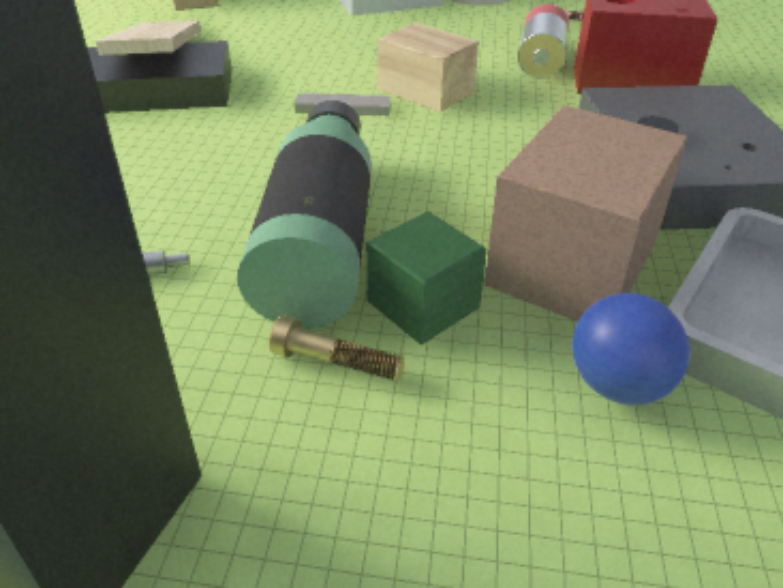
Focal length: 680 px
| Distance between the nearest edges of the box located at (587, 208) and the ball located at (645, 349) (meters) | 0.007 |
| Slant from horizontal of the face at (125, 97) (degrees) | 90 |
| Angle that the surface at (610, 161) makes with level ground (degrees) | 0 |
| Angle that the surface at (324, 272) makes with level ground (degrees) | 90 |
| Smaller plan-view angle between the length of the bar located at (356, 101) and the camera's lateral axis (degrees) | 3 |
